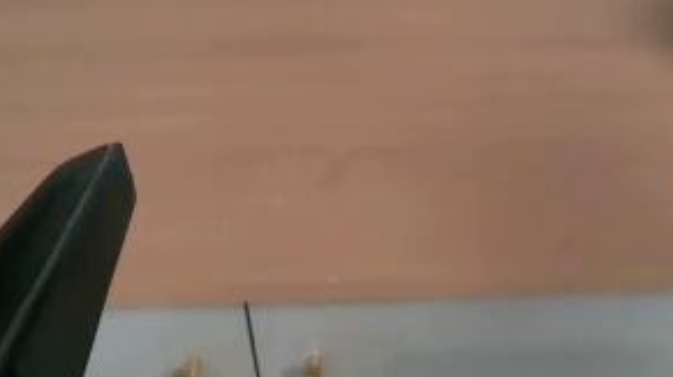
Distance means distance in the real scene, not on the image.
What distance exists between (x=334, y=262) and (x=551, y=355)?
16.1cm

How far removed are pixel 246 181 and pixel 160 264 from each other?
84 millimetres

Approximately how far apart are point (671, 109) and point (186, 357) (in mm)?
383

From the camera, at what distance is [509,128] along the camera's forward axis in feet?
1.728

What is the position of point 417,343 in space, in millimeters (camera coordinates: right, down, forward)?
(50, 96, 462)

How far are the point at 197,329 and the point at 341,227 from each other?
10.4 cm

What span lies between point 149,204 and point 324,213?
0.109 m

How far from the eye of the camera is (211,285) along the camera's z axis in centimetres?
42.0

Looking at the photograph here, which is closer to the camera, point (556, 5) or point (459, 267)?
point (459, 267)

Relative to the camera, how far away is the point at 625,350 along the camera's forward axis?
0.477m

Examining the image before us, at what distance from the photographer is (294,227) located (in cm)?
45.2

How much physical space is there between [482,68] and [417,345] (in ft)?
0.772

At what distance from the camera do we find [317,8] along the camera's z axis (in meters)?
0.667

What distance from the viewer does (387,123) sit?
53.1cm

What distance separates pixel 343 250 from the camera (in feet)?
1.436

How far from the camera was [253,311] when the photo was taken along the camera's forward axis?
1.426ft

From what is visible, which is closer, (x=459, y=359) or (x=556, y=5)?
(x=459, y=359)

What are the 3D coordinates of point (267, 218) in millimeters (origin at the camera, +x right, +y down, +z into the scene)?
(-42, 19, 459)

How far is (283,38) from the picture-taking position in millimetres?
627

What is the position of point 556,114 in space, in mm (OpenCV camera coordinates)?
(159, -53, 538)
